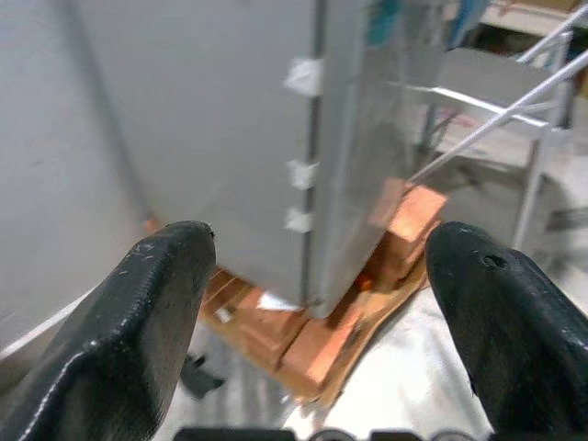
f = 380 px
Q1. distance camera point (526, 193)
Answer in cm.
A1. 97.8 cm

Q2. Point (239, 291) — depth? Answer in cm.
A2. 85.0 cm

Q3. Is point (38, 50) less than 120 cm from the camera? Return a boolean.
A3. true

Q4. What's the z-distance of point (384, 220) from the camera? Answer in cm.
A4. 81.8 cm

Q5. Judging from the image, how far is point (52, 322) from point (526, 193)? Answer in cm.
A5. 117.9 cm

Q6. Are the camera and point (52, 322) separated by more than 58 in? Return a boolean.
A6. false

